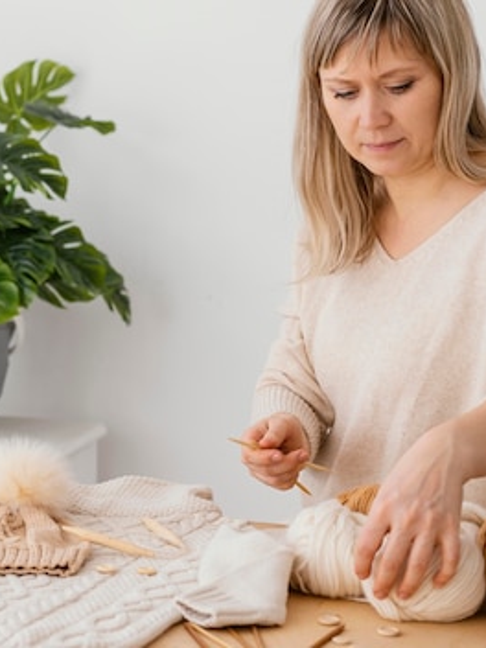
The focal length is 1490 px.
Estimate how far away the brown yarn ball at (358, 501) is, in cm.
124.3
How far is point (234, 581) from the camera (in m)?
1.155
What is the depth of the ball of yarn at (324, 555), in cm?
118.7
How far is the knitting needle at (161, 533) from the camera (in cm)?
132.6
